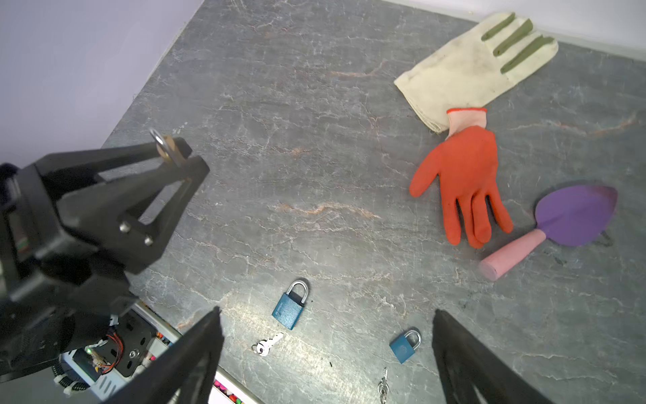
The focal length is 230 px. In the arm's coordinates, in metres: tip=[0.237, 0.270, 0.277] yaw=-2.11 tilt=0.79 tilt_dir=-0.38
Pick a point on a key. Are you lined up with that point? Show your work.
Key: pixel (267, 344)
Where the gripper would land if it went straight down: (352, 286)
Offset right in the image ~ -0.130 m
Offset up in the image ~ -0.078 m
Image right, in the arm's axes = (cos(yaw), sin(yaw)) = (cos(-2.11), sin(-2.11)) = (-0.513, -0.858)
Image up, in the arm's axes = (-sin(yaw), cos(yaw)) = (0.858, -0.513)
Move = offset right * image right + offset up * image up = -0.130 * (-0.513, -0.858) + (-0.078) * (0.858, -0.513) = (0.000, 0.152) m
New position = tip + move = (0.237, 0.270) + (0.000, 0.152) = (0.237, 0.422) m
Distance to move = sqrt(0.000**2 + 0.152**2) = 0.152 m
Lined up (within 0.02 m)? 0.152 >= 0.02, so no
